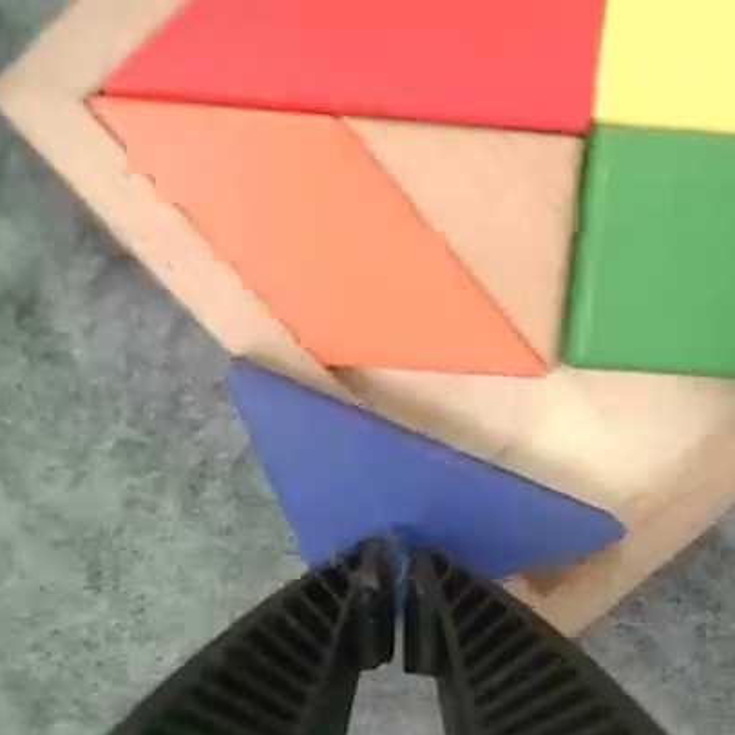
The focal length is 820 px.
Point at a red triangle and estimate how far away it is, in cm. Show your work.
Position in the image: (390, 55)
Edges: (125, 66), (596, 66)
Size in the image = 596 - 125 = 471 px
True size: about 6.4 cm
Distance = focal length * true size / size in the image = 820 * 6.4 / 471 = 11.1 cm
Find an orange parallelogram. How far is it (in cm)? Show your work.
Position in the image: (337, 252)
Edges: (257, 294), (388, 171)
Size in the image = sqrt((388 - 257)^2 + (294 - 171)^2) = 180 px
True size: about 2.6 cm
Distance = focal length * true size / size in the image = 820 * 2.6 / 180 = 11.8 cm
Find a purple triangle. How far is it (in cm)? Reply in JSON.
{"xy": [390, 482], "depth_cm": 12.1}
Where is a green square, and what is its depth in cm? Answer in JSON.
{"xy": [690, 252], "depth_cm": 12.0}
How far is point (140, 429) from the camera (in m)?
0.13
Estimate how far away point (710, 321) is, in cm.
12.3
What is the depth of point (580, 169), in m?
0.12
